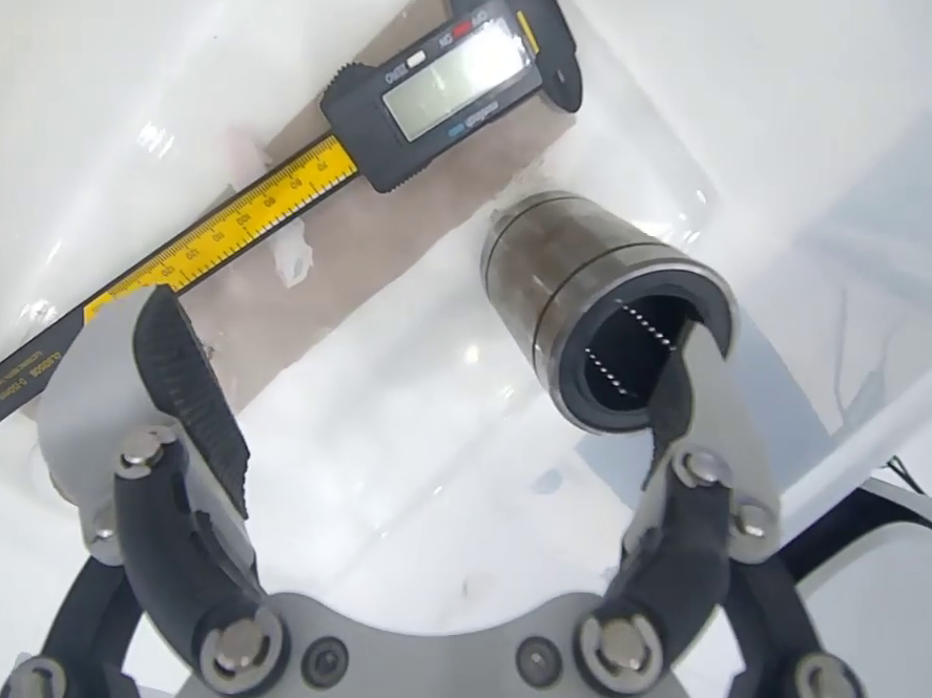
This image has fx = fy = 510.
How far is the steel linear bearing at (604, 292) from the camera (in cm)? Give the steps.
Actual span ≈ 4.4 cm
Endpoints: (531, 365), (657, 240)
Apparent span = √((657 - 531)² + (365 - 240)²) = 177 px
Distance = focal length · actual span / apparent span = 510 · 4.4 / 177 = 12.7 cm
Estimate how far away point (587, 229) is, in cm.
13.7
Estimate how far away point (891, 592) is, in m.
0.343
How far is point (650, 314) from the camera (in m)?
0.130
